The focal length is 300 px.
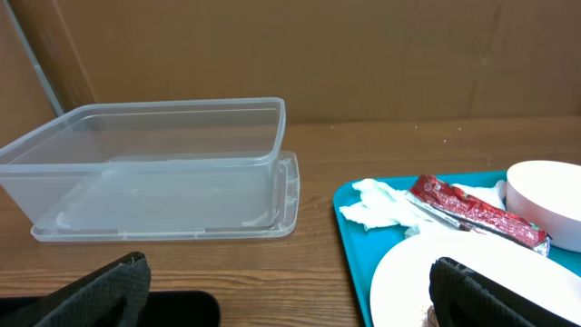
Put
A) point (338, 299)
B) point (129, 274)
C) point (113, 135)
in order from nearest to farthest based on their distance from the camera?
1. point (129, 274)
2. point (338, 299)
3. point (113, 135)

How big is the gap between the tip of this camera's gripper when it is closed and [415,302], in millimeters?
194

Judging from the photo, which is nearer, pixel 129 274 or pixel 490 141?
pixel 129 274

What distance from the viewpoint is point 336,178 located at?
1.427 feet

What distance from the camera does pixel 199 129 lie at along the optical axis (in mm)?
453

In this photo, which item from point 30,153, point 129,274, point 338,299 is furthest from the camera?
point 30,153

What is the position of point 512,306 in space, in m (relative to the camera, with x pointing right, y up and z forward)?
(0.048, -0.031, 0.063)

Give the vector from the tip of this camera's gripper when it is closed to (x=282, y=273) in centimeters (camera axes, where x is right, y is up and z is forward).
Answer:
(-0.9, -7.5, 19.8)

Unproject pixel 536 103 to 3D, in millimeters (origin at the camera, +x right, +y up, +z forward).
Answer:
(492, 123, 586)

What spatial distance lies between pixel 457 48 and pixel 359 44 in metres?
0.182

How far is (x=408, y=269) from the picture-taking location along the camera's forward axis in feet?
0.868

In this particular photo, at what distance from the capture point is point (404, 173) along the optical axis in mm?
438

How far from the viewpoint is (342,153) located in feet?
1.630

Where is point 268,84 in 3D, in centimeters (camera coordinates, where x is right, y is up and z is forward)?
(-4.9, 16.0, 59.4)

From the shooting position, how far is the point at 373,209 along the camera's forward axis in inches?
13.45

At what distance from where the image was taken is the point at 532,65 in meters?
0.550

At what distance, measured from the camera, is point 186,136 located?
1.518ft

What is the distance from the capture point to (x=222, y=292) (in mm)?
277

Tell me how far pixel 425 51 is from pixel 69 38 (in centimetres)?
69.0

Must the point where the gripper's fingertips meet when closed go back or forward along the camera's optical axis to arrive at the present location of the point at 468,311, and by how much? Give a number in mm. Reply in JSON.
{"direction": "back", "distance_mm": 19}

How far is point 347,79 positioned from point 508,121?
13.15 inches

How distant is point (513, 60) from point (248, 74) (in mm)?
503

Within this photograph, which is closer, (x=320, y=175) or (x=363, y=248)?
(x=363, y=248)

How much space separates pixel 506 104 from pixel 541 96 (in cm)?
6.6

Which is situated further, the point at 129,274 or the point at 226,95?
the point at 226,95

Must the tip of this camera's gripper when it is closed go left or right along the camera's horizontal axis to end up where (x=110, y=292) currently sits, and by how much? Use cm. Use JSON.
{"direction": "left", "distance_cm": 4.6}

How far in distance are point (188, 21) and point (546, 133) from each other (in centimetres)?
69.0
